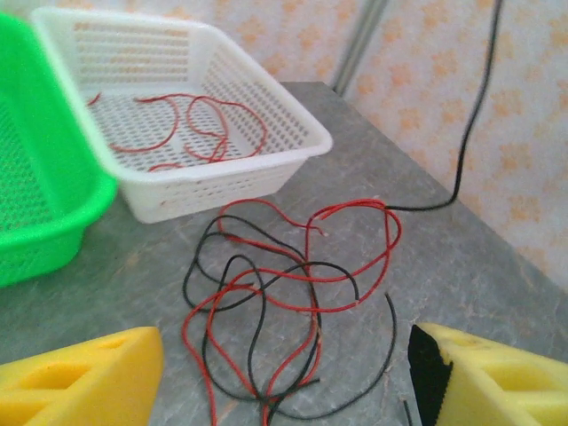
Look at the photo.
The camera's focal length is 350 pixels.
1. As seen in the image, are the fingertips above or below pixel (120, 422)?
Above
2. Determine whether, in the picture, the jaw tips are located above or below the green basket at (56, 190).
Below
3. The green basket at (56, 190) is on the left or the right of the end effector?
Left
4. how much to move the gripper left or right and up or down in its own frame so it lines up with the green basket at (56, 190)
Left 240 millimetres and down 64 millimetres
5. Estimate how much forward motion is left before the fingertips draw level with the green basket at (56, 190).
266 millimetres
